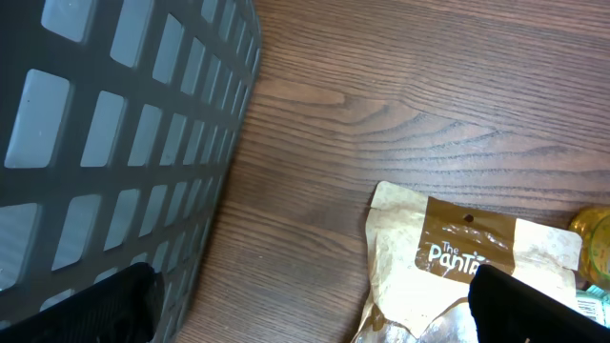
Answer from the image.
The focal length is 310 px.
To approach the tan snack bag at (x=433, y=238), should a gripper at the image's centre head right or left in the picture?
right
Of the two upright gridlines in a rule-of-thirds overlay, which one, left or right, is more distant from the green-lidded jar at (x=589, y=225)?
left
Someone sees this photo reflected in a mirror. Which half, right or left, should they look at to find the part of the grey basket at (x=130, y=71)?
right
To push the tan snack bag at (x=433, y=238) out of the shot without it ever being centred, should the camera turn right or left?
left
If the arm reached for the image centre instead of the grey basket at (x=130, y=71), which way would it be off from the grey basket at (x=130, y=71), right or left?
right
